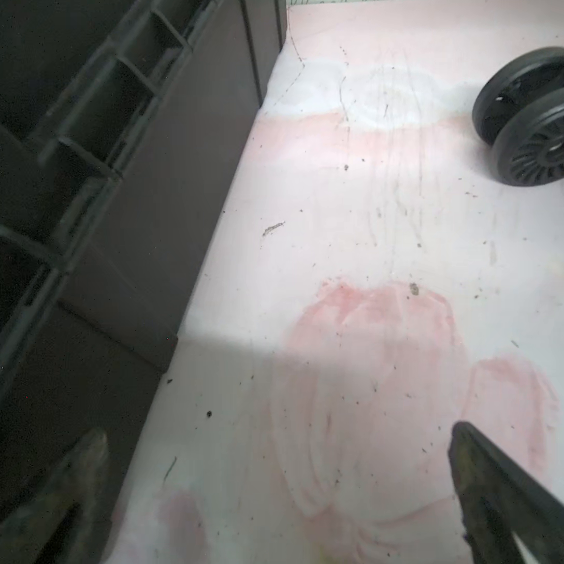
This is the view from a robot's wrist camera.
[request] Guess how far the caster seen at (x=557, y=134) is from the lens.
Options: 6.4 inches | 12.5 inches | 3.3 inches | 24.1 inches
[reply] 6.4 inches
[request] Which way must you shift to be aligned with the caster seen at (x=557, y=134): left or right?
Options: right | left
[reply] right
[request] Up-down offset from the TCP line to the caster seen at (x=557, y=134), per the wrist camera?
Options: 2.3 inches up | 2.3 inches down
[reply] 2.3 inches up
